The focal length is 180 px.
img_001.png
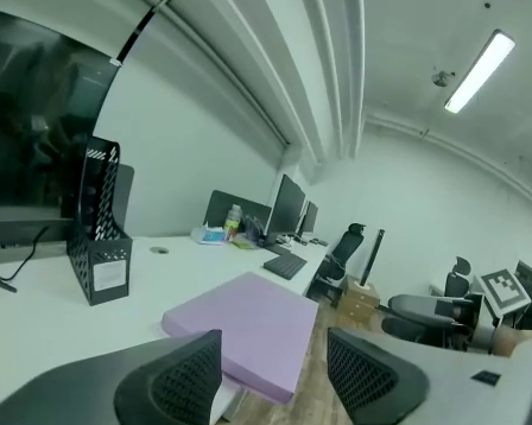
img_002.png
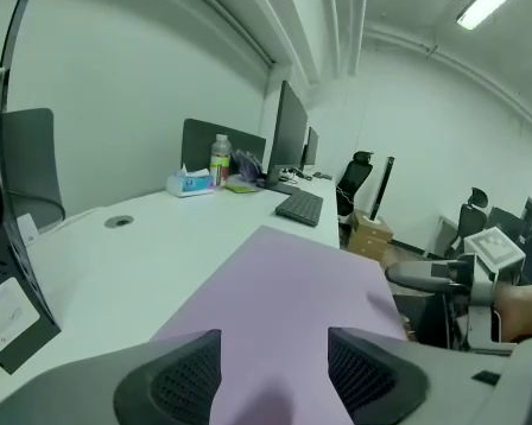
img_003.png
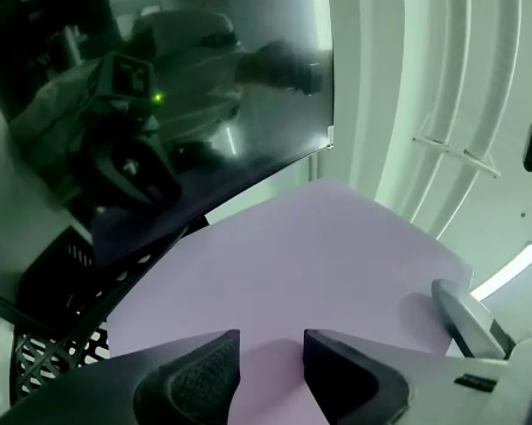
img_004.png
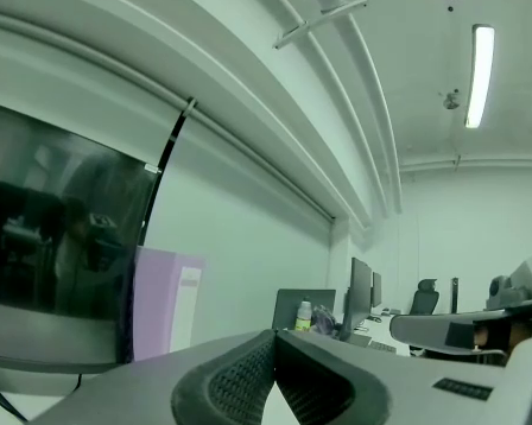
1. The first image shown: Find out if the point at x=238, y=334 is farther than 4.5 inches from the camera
yes
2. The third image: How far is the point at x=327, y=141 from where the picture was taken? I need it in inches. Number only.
8
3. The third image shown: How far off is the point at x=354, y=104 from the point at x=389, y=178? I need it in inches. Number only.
21
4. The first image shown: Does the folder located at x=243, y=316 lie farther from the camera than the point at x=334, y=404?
no
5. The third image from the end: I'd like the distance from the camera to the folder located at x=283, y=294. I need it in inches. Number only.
7
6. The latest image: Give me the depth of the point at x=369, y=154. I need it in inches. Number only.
49
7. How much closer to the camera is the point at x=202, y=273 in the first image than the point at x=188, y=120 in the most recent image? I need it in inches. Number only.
12
